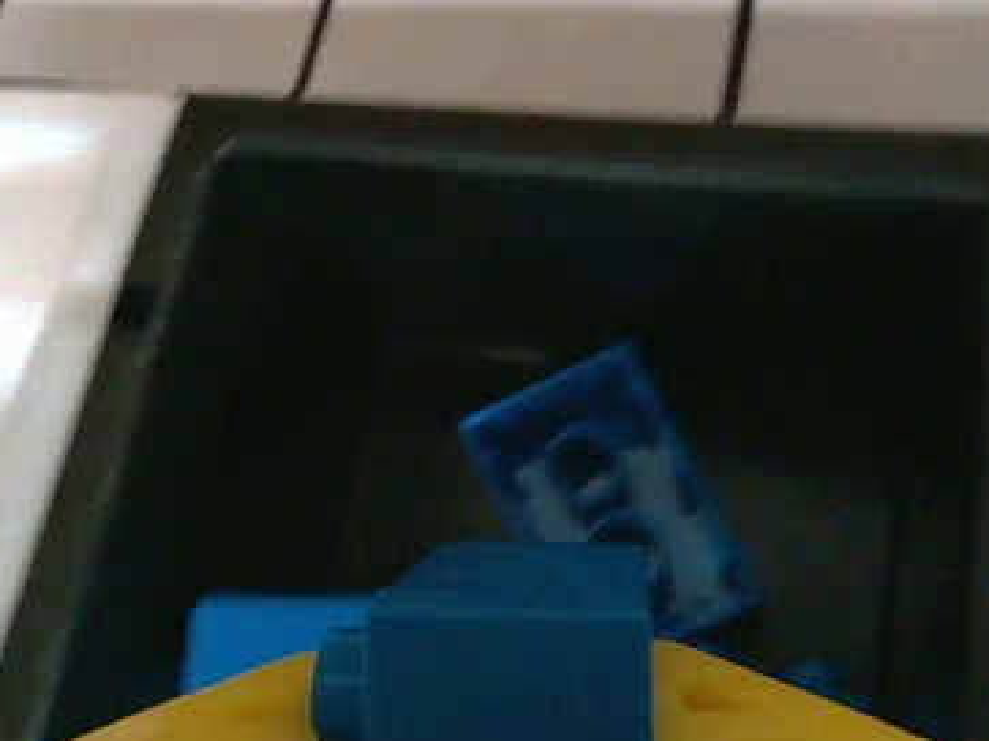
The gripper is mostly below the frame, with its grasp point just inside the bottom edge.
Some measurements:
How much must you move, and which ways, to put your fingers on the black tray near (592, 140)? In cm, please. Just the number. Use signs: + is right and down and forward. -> [1.5, -3.0, 6.7]
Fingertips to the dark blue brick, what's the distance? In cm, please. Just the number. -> 2.8
